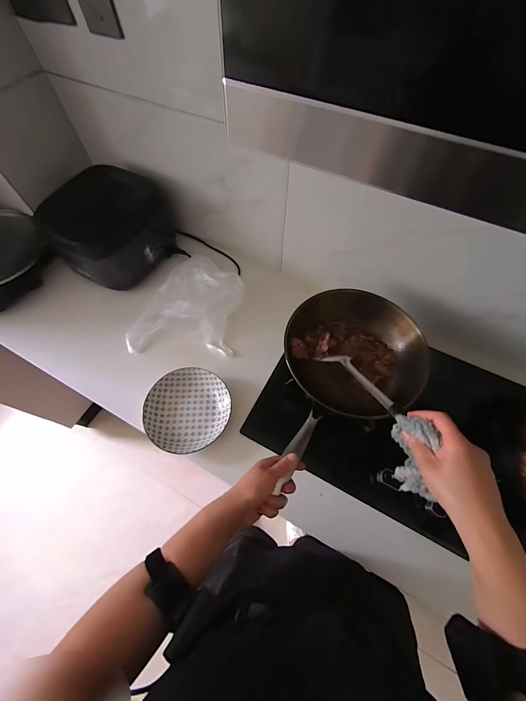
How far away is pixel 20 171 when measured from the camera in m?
0.816

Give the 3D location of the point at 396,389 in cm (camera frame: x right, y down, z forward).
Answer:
(28.8, 8.4, 60.1)

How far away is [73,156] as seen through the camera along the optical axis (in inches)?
36.55

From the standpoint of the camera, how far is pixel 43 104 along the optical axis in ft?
2.611

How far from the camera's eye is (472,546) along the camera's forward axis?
11.86 inches

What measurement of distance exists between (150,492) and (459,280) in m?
1.536

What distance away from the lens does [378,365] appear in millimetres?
653

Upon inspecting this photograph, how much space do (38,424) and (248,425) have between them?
1.465 m

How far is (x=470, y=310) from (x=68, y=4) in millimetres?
1121

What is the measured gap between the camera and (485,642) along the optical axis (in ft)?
0.887

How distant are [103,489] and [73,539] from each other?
8.81 inches

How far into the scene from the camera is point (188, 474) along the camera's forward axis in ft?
4.694

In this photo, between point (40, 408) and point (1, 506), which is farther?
point (1, 506)

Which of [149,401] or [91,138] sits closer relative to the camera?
[149,401]

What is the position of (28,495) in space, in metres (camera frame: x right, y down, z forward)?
(-1.160, 0.716, 1.386)

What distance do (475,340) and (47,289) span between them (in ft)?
4.186

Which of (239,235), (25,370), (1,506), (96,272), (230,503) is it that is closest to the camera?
(230,503)

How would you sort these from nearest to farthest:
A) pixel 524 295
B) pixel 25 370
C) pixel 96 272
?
pixel 524 295, pixel 96 272, pixel 25 370

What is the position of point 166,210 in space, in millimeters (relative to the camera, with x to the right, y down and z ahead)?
(-285, -414, 824)

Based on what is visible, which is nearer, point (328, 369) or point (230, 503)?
point (230, 503)

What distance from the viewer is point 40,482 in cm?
141.4

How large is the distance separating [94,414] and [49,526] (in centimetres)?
53.3

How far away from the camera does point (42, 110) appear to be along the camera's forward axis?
80.0cm
